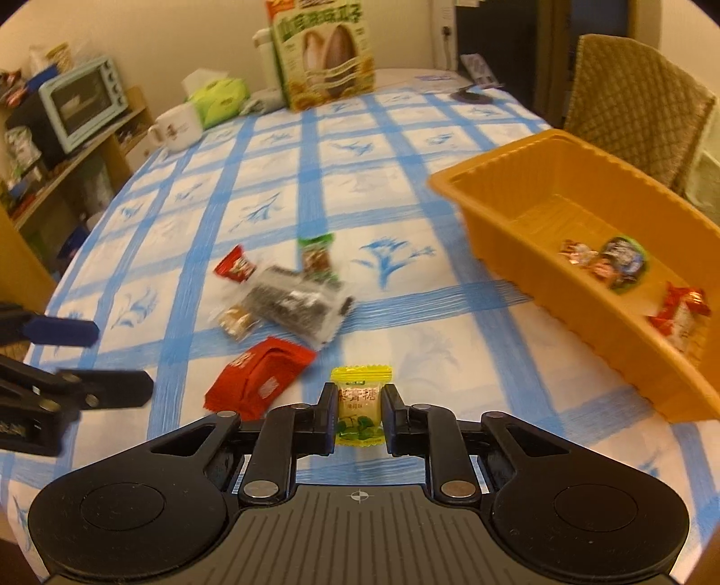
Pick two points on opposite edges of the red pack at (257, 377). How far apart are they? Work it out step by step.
Actual size ≈ 3.4 cm
Opposite edges: (236, 358), (277, 396)
Size in the image = √((277 − 236)² + (396 − 358)²) = 56 px
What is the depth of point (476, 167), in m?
0.228
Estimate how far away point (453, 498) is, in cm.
5.4
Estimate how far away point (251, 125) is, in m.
0.553
